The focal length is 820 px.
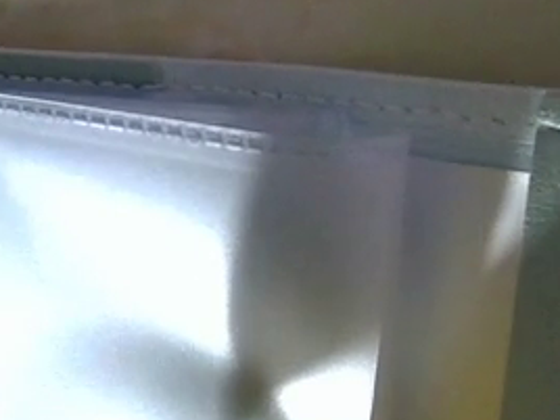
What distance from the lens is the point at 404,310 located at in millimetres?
83

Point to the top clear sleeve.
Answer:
(138, 304)

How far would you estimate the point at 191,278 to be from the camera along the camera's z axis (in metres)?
0.087

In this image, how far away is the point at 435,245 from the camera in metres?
0.081

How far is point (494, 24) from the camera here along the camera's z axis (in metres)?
0.079

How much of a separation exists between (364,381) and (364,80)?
0.031m

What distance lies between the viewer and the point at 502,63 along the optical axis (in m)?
0.080

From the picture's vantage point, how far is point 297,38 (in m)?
0.089

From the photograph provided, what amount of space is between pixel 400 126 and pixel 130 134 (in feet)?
0.091

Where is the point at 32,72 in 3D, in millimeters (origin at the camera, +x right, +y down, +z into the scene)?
(-33, -19, 108)

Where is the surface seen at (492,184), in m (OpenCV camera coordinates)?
(0.019, -0.002, 0.077)

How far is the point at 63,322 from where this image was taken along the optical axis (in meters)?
0.098

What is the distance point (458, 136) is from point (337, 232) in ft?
0.048

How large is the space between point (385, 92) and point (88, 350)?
4.7 cm

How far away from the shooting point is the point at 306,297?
0.083m
